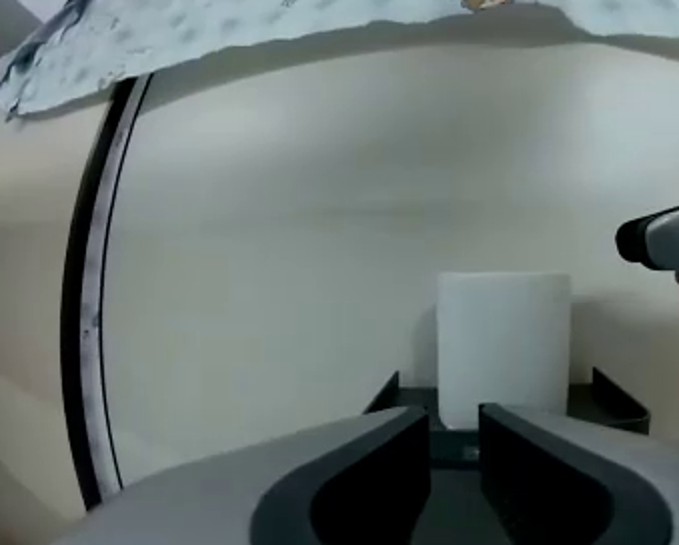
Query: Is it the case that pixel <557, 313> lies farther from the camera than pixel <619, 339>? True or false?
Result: false
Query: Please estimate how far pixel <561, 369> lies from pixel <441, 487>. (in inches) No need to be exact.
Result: 4
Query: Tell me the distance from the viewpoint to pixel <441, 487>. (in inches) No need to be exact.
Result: 6
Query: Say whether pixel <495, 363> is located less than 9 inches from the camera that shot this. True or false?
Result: true
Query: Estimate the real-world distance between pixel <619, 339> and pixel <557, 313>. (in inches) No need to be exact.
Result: 5
